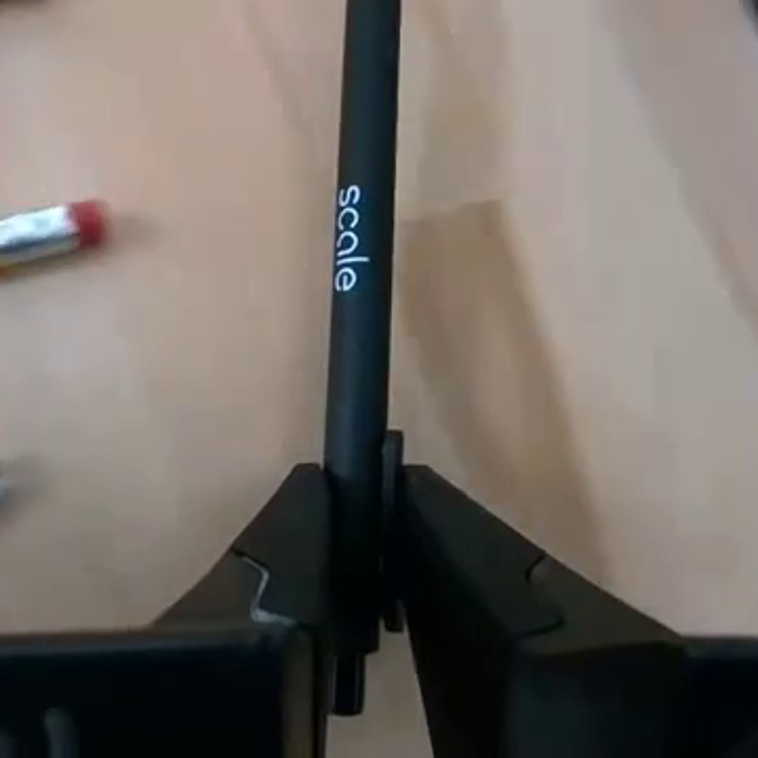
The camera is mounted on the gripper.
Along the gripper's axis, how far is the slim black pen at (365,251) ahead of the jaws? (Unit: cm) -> 0.7 centimetres
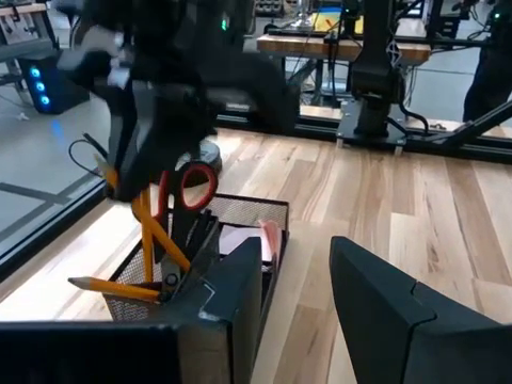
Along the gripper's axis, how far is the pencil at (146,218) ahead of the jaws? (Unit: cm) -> 13.2 centimetres
